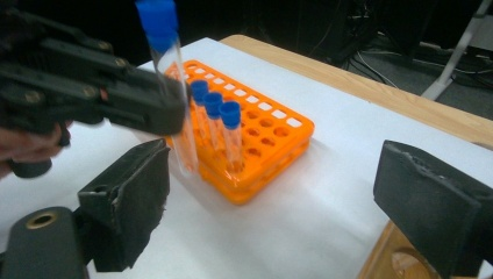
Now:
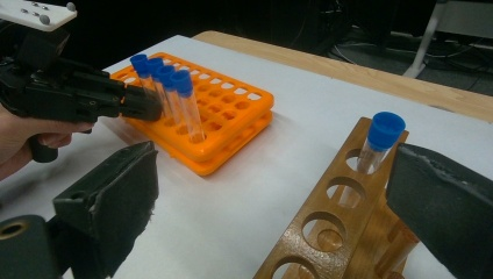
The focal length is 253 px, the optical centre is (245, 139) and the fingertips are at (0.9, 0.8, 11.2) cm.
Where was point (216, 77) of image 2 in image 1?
[253, 95]
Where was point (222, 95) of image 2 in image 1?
[260, 118]
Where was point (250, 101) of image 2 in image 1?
[290, 128]
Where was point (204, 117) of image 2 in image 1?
[241, 141]
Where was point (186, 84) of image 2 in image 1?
[235, 118]
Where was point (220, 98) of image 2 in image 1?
[258, 120]
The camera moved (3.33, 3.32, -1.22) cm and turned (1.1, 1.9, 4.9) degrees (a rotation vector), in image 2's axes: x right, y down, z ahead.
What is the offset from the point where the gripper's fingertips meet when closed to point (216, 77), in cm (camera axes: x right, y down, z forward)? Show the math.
Match in image 1: (253, 95)
Lens distortion: small
Corrected for the turn = (253, 95) rotated by (-1.1, -1.9, -4.9) degrees = (241, 100)
Disparity in x = 241 − 216 = 25 px
Pixels from centre = 241 − 245 = -4 px
Depth = (focal length × move right − pixels from centre × move ahead) ÷ disparity = (253 × 3.33 − (-4) × (-1.22)) ÷ 25 = (842.49 − 4.88) ÷ 25 = 837.61 ÷ 25 = 33.5 cm
Right of the camera = (x − centre x) × depth ÷ focal length = (216 − 245) × 33.5 ÷ 253 = -3.8 cm
Down from the camera = (y − centre y) × depth ÷ focal length = (77 − 139) × 33.5 ÷ 253 = -8.2 cm
From the fingertips = (right, down, depth) − fingertips = (-3.8, -8.2, 33.5) − (0.9, 0.8, 11.2) = (-4.7, -9.0, 22.3) cm
Would the fingertips close on that exact spot? no
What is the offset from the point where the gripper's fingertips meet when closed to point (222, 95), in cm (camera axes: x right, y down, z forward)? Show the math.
Match in image 1: (260, 118)
Lens distortion: small
Corrected for the turn = (260, 118) rotated by (-1.1, -1.9, -4.9) degrees = (250, 122)
Disparity in x = 250 − 222 = 28 px
Pixels from centre = 250 − 245 = 5 px
Depth = (focal length × move right − pixels from centre × move ahead) ÷ disparity = (253 × 3.33 − 5 × (-1.22)) ÷ 28 = (842.49 − (-6.1)) ÷ 28 = 848.59 ÷ 28 = 30.3 cm
Right of the camera = (x − centre x) × depth ÷ focal length = (222 − 245) × 30.3 ÷ 253 = -2.8 cm
Down from the camera = (y − centre y) × depth ÷ focal length = (95 − 139) × 30.3 ÷ 253 = -5.3 cm
From the fingertips = (right, down, depth) − fingertips = (-2.8, -5.3, 30.3) − (0.9, 0.8, 11.2) = (-3.7, -6.1, 19.1) cm
Would the fingertips close on that exact spot? no
